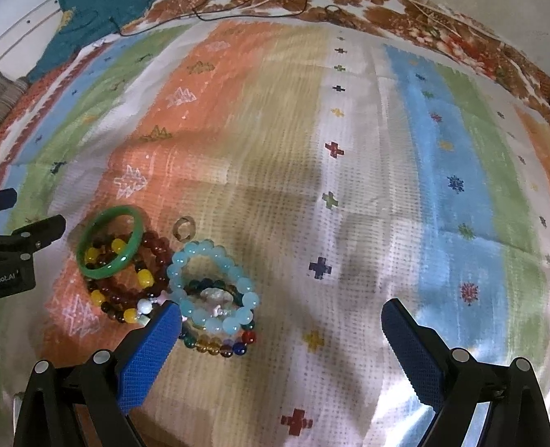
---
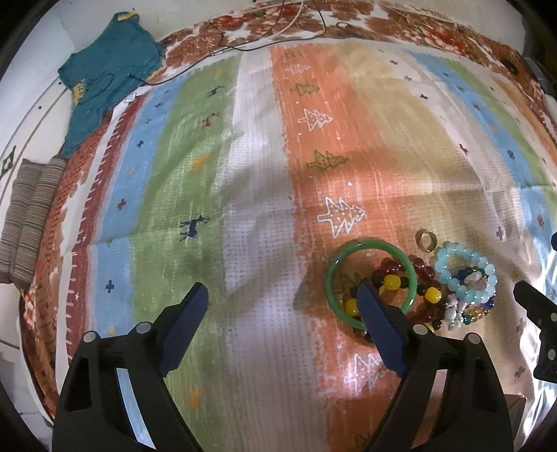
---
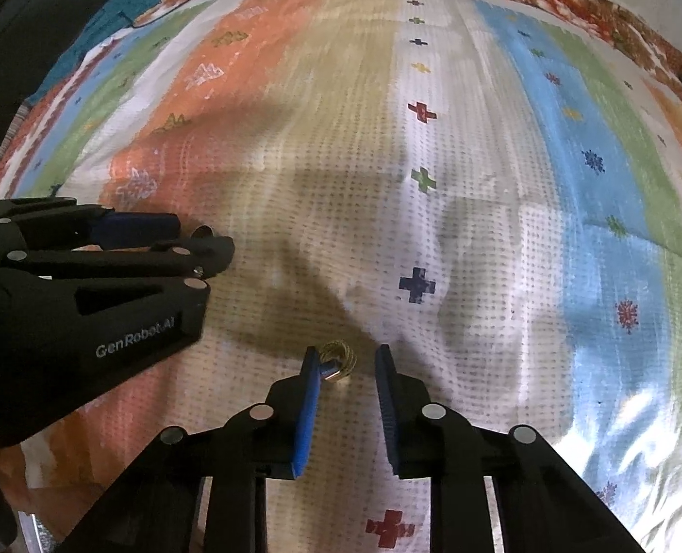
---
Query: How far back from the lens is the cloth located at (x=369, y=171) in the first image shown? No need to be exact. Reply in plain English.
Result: It's roughly 217 mm from the lens.
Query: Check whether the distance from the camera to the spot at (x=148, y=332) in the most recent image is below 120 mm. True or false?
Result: True.
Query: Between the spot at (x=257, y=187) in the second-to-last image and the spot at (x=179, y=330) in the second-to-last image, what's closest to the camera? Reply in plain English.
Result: The spot at (x=179, y=330) in the second-to-last image, it seems.
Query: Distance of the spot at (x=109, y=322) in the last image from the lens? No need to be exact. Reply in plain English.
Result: That's 49 mm.
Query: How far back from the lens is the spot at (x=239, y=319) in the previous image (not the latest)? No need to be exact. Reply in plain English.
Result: Depth: 154 mm.
